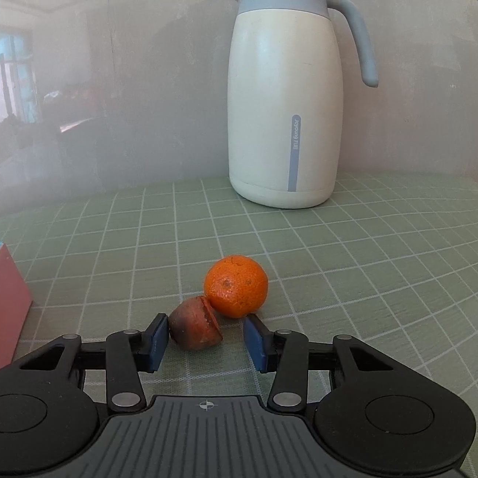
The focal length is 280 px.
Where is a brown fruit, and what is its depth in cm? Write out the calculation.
Pixel: (193, 324)
Edge pixels: (184, 301), (201, 349)
Size in pixels = √((201 - 184)² + (349 - 301)²) = 51 px
Actual size ≈ 2.8 cm
Depth = focal length × actual size / size in pixels = 280 × 2.8 / 51 = 15.4 cm
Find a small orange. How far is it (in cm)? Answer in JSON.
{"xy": [236, 282], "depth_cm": 15.5}
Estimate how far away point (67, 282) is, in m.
0.213
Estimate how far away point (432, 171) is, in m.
0.400
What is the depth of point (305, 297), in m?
0.186
